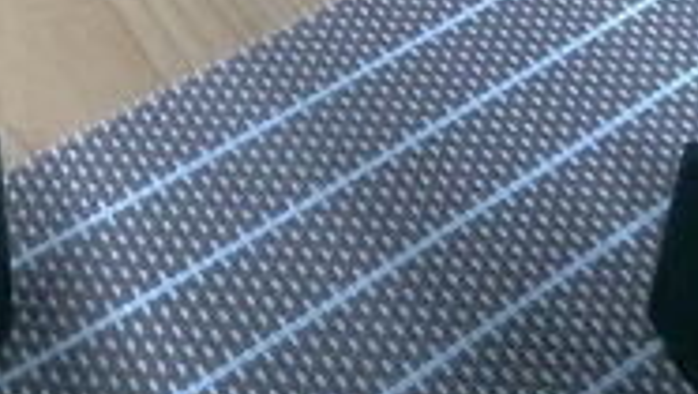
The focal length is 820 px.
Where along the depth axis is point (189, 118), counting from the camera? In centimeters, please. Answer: About 11.1 centimeters
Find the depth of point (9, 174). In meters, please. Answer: About 0.105 meters
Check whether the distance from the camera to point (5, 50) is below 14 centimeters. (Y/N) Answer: Y
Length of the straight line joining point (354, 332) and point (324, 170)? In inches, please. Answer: About 0.9 inches
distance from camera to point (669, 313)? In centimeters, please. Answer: About 10.3 centimeters
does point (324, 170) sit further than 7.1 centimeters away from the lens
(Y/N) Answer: Y
